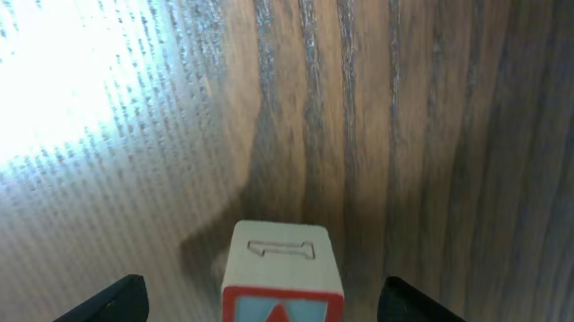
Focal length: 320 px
* **distance, fingertips to the cube @ <283, 292>:** 0.02 m.
